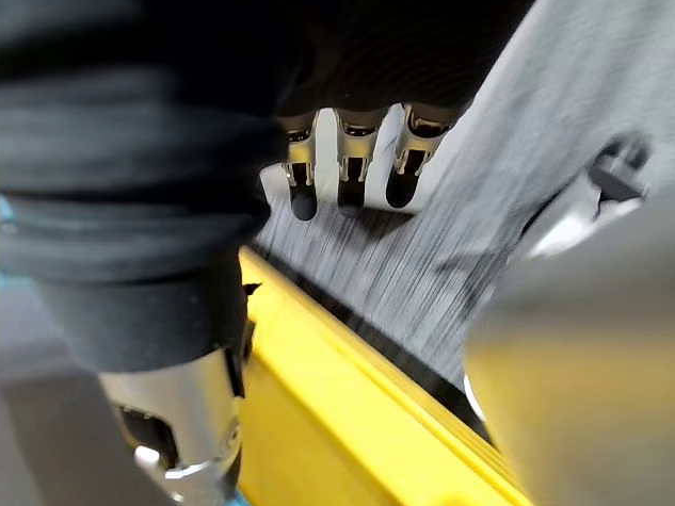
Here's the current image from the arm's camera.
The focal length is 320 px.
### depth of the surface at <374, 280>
Roughly 662 mm.

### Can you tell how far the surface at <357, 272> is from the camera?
Roughly 683 mm.

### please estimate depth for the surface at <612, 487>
Roughly 98 mm.

